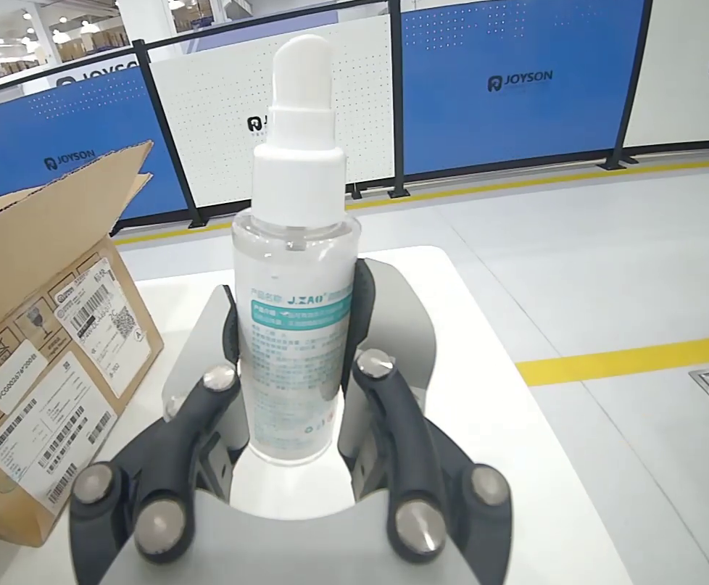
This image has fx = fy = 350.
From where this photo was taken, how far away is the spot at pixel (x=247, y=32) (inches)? 75.6 in
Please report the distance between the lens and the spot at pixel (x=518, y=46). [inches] 83.0 in
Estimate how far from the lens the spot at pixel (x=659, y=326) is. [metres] 1.276 m
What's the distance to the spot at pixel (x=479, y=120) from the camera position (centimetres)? 235.4 cm
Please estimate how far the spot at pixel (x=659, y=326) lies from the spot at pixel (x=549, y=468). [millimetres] 1347 mm
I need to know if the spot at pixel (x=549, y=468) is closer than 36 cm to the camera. Yep
